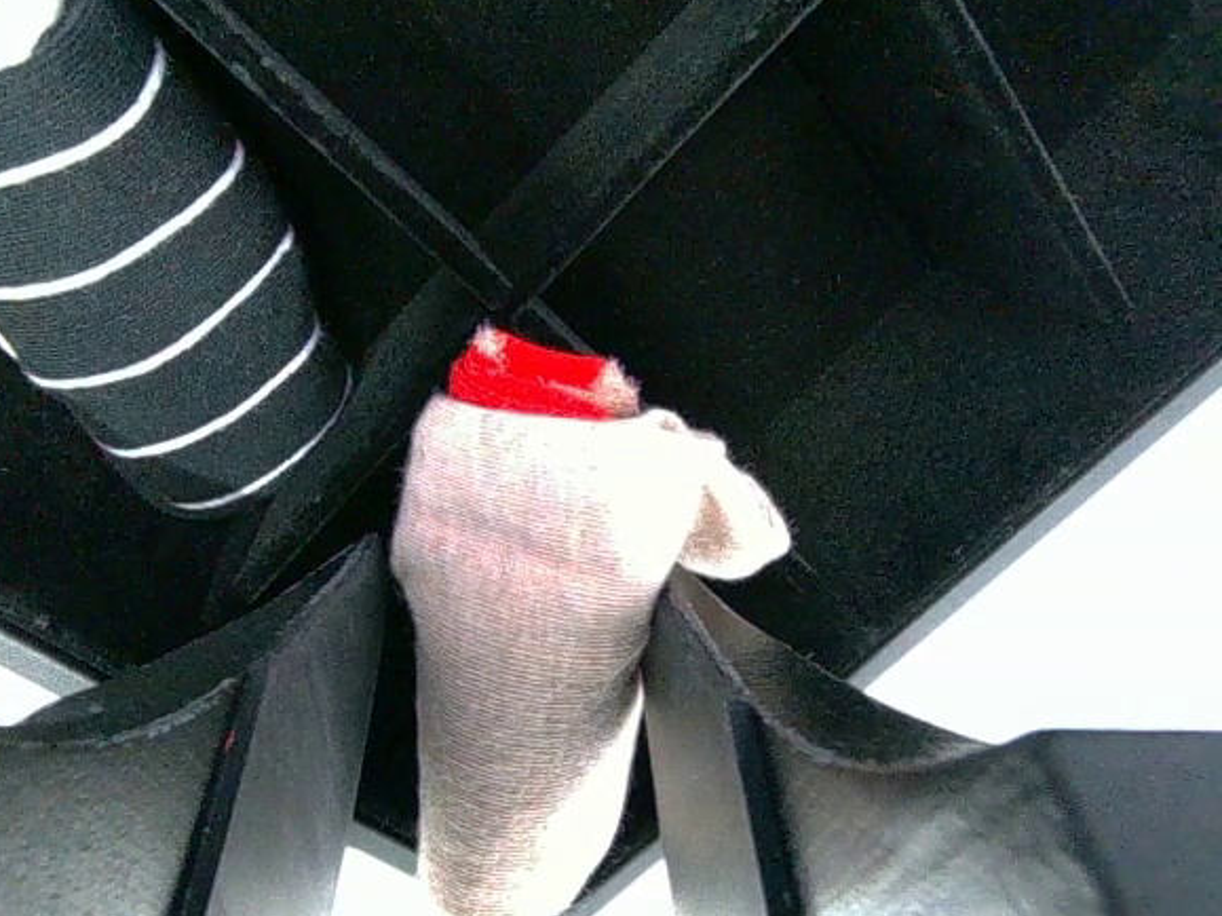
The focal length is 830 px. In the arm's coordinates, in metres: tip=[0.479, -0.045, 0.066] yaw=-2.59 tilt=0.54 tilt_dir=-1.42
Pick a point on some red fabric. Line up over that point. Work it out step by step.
Red fabric: at (526, 376)
Where the gripper would land: (510, 563)
Error right in the picture ≈ 0.000 m
Error up in the picture ≈ 0.040 m
Picture right, in the arm's axes = (cos(yaw), sin(yaw)) = (cos(-2.59), sin(-2.59)) = (-0.852, -0.524)
Picture up, in the arm's axes = (-sin(yaw), cos(yaw)) = (0.524, -0.852)
Move = error right * picture right + error up * picture up = 0.000 * (-0.852, -0.524) + 0.040 * (0.524, -0.852) = (0.021, -0.034) m
Goal = tip + move = (0.479, -0.045) + (0.021, -0.034) = (0.500, -0.079) m
Length of the move = sqrt(0.021^2 + (-0.034)^2) = 0.040 m
Already lined up (within 0.02 m)? 0.040 >= 0.02, so no
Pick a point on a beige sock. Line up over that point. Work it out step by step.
Beige sock: at (543, 528)
Where the gripper would land: (510, 563)
Error right in the picture ≈ 0.000 m
Error up in the picture ≈ 0.021 m
Picture right, in the arm's axes = (cos(yaw), sin(yaw)) = (cos(-2.59), sin(-2.59)) = (-0.852, -0.524)
Picture up, in the arm's axes = (-sin(yaw), cos(yaw)) = (0.524, -0.852)
Move = error right * picture right + error up * picture up = 0.000 * (-0.852, -0.524) + 0.021 * (0.524, -0.852) = (0.011, -0.018) m
Goal = tip + move = (0.479, -0.045) + (0.011, -0.018) = (0.490, -0.063) m
Length of the move = sqrt(0.011^2 + (-0.018)^2) = 0.021 m
Already lined up (within 0.02 m)? 0.021 >= 0.02, so no
